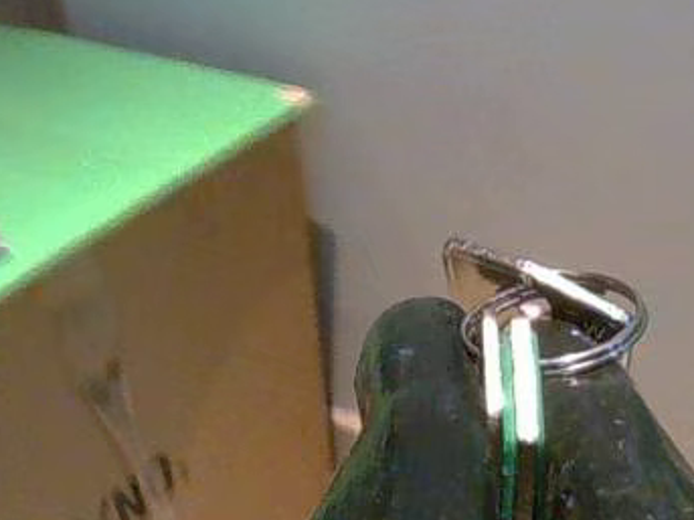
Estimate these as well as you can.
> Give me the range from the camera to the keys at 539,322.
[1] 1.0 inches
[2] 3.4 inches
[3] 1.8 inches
[2] 3.4 inches
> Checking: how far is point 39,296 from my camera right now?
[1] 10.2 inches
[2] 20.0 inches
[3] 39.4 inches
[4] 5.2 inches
[2] 20.0 inches
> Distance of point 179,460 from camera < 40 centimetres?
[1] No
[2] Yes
[1] No
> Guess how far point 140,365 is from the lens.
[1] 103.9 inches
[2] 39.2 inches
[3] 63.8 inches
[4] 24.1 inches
[4] 24.1 inches
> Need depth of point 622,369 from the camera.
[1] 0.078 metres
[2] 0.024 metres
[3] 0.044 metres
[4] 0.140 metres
[1] 0.078 metres
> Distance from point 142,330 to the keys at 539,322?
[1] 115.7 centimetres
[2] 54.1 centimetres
[2] 54.1 centimetres
